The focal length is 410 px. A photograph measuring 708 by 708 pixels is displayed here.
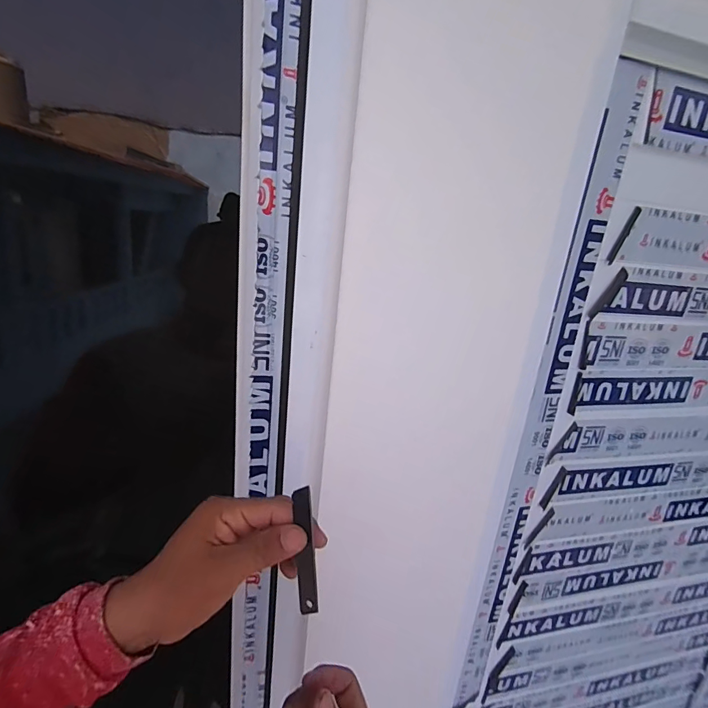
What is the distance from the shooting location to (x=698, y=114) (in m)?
0.495

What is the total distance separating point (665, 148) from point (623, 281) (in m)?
0.161

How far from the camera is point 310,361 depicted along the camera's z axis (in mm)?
428

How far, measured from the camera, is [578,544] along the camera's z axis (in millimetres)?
707

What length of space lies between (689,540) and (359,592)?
647mm

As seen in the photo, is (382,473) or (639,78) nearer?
(639,78)

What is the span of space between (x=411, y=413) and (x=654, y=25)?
0.492 metres

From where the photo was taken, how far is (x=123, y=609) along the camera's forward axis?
0.863ft

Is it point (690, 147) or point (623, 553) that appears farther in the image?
point (623, 553)

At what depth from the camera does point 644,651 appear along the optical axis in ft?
2.840

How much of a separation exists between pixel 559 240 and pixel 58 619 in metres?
0.530

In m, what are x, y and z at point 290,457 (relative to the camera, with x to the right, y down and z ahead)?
(-0.070, 0.114, 0.458)

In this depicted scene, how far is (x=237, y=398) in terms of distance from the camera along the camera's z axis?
16.85 inches

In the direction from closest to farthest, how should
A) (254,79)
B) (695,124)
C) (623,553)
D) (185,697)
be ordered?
1. (254,79)
2. (695,124)
3. (623,553)
4. (185,697)

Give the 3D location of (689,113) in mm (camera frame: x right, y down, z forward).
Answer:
(397, -285, 491)

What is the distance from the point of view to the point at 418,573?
0.599m

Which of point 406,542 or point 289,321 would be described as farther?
point 406,542

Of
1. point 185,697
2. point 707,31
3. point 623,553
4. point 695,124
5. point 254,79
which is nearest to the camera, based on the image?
point 254,79

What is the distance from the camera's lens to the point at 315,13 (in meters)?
0.335

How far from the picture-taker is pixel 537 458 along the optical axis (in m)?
0.602

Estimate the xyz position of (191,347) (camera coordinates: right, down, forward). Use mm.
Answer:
(-311, -12, 794)

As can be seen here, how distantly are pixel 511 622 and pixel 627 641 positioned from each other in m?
0.323

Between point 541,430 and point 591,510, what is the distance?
221 mm
